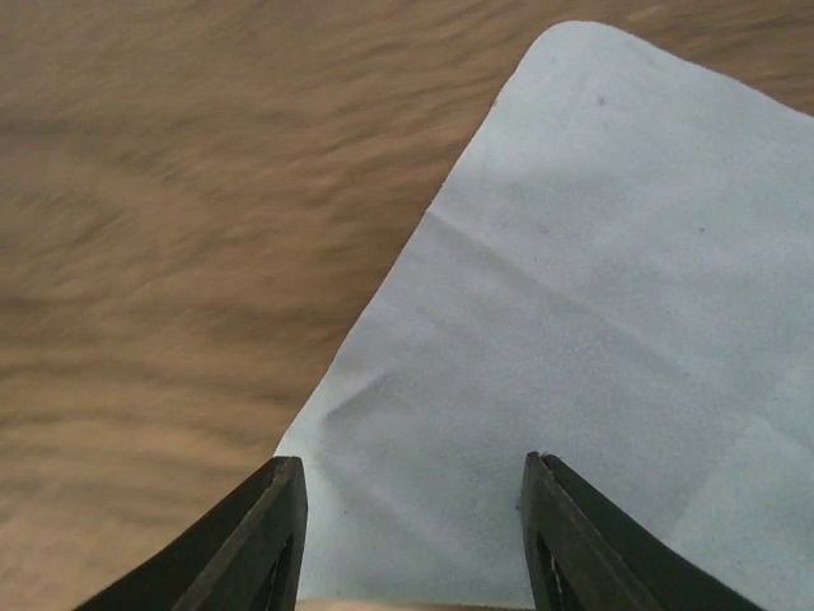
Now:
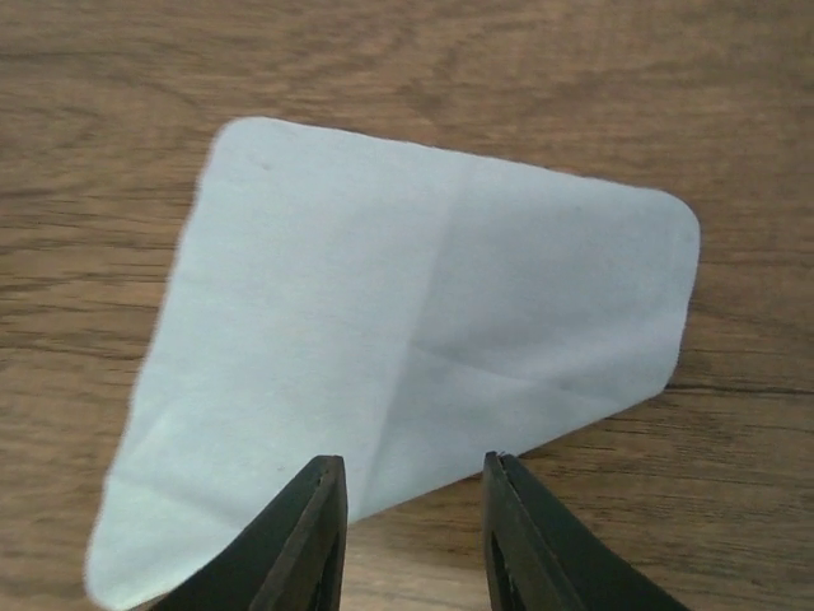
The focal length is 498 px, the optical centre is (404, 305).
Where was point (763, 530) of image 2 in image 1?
out of view
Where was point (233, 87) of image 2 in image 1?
[267, 178]
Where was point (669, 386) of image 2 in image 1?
out of view
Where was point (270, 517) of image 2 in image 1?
on the gripper
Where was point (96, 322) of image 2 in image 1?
[112, 472]
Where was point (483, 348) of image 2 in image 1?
hidden
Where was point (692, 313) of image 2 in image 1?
out of view
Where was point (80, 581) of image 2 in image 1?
out of view
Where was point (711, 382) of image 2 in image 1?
out of view
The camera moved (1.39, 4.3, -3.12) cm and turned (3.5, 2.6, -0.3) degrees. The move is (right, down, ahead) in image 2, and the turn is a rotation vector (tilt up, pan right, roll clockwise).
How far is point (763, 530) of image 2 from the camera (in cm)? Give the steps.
In image 1: out of view, so can't triangulate
Depth by eye ≈ 10.8 cm
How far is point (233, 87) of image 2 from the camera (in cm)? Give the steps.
In image 1: (267, 178)
Lens distortion: small
Without the rotation = (267, 178) rotated by (-3.5, -2.6, 0.3) degrees = (245, 208)
Parallax in y = 208 - 87 = 121 px
Pixels from centre = 208 - 305 = -97 px
Depth = (focal length · move down - pixels from centre · move ahead) / parallax = (498 · 4.3 - (-97) · (-3.12)) / 121 = (2141.4 - 302.64) / 121 = 1838.76 / 121 = 15.2 cm
